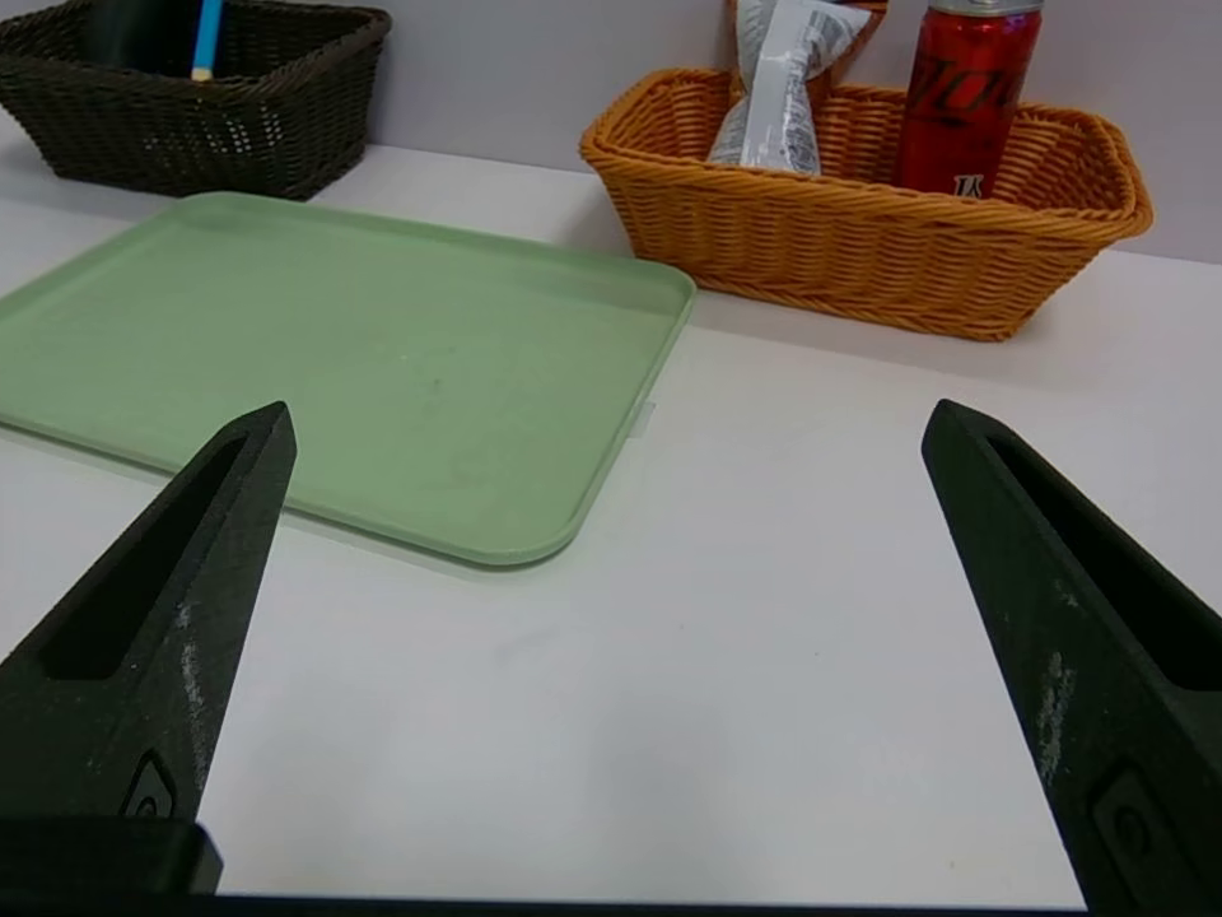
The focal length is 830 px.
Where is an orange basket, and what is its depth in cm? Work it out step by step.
Position in the image: (848, 246)
Opposite edges: (601, 177), (1133, 236)
Size in pixels = √((1133 - 601)² + (236 - 177)²) = 535 px
Actual size ≈ 25.7 cm
Distance = focal length × actual size / size in pixels = 830 × 25.7 / 535 = 39.9 cm
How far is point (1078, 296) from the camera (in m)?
0.51
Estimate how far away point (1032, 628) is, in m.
0.10
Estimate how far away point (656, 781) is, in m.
0.26
